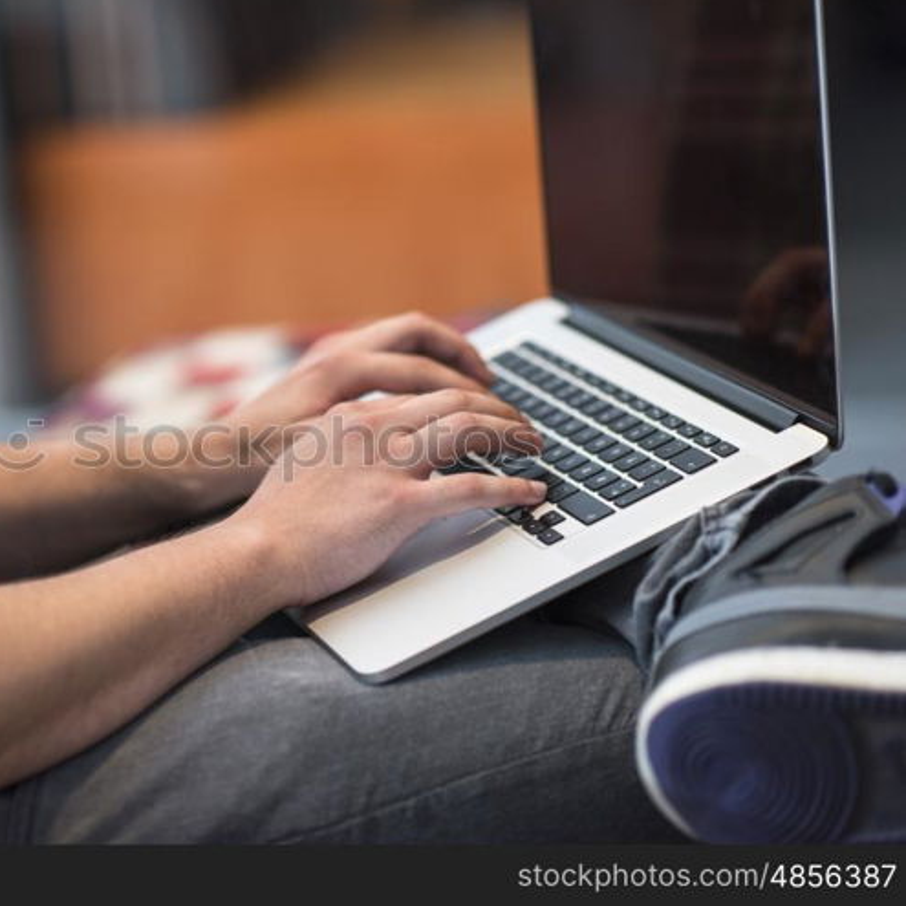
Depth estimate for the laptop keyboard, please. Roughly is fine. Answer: 1.5 m
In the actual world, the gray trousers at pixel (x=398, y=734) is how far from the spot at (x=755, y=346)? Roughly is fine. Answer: 0.4 m
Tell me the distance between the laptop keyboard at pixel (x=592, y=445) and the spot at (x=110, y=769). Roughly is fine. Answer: 0.4 m
